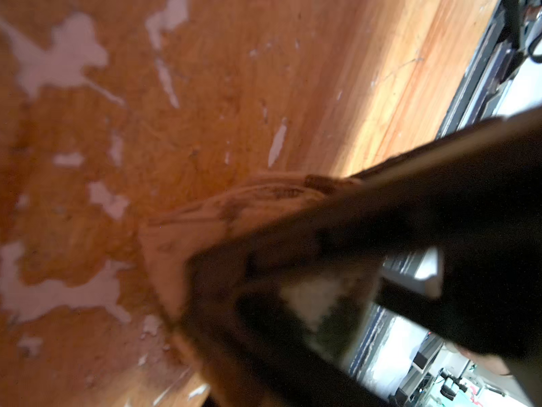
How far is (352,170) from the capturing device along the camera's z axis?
115 mm

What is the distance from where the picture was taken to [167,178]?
63 millimetres

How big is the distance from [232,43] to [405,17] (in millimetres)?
86

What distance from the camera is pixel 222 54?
6.0 cm

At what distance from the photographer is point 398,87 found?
0.112 metres

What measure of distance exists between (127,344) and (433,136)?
20.2 centimetres

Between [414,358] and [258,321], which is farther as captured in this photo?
[414,358]

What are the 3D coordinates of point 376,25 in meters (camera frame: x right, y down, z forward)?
(0.042, -0.066, 0.088)

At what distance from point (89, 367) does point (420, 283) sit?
0.107 meters

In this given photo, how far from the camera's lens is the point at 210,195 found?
7.3 cm

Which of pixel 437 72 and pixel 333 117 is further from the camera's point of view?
pixel 437 72

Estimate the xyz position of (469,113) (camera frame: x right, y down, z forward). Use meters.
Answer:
(0.171, -0.072, 0.192)

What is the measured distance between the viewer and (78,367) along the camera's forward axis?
6.9 centimetres

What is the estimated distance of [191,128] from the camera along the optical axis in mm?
62

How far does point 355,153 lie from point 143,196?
9.3cm

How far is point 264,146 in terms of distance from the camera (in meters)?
0.078

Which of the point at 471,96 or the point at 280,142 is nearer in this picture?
the point at 280,142

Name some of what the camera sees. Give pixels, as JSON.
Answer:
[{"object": "beige fabric", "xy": [224, 217]}]
